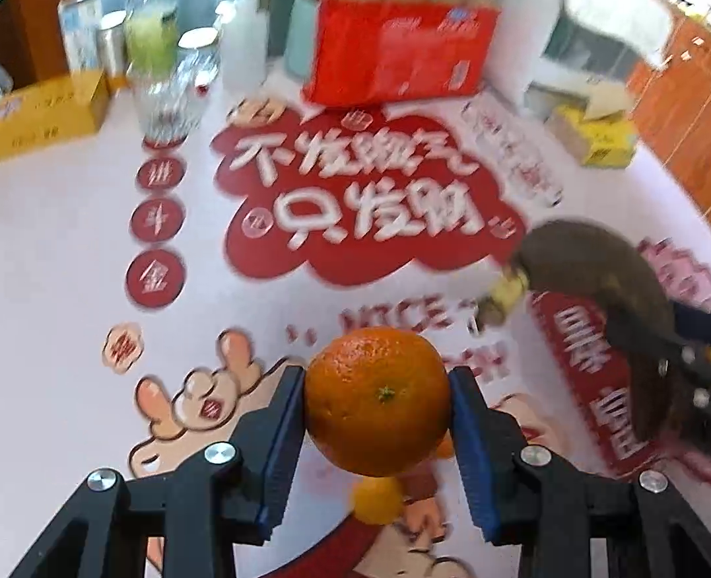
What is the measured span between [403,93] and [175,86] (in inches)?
11.86

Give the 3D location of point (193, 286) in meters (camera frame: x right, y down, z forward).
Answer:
(-0.134, -0.002, 0.319)

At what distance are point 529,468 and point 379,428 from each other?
0.144 feet

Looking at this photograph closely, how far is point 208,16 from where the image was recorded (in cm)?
44.3

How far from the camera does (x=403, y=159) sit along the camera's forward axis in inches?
17.87

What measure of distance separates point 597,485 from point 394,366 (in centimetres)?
6.1

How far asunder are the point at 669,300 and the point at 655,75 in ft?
7.222

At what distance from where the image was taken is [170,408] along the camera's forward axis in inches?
10.28

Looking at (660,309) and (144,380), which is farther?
(144,380)

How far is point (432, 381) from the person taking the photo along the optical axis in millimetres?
109

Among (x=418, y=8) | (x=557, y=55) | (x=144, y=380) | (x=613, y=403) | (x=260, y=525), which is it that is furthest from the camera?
(x=557, y=55)

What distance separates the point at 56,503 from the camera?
0.658 ft

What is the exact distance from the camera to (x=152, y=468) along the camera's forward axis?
0.235 metres

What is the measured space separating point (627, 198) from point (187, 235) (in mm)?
599

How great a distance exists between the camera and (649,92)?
1531 mm

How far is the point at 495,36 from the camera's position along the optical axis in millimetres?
537

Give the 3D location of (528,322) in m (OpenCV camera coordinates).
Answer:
(0.160, 0.031, 0.352)

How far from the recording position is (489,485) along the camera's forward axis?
0.068m

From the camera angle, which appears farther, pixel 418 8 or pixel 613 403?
pixel 418 8

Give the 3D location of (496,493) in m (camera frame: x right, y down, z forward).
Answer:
(0.026, 0.038, 0.066)

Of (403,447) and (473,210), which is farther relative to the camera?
(473,210)

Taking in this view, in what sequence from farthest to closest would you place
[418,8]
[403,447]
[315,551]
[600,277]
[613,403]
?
1. [418,8]
2. [613,403]
3. [315,551]
4. [600,277]
5. [403,447]

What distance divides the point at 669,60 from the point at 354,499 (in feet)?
7.576
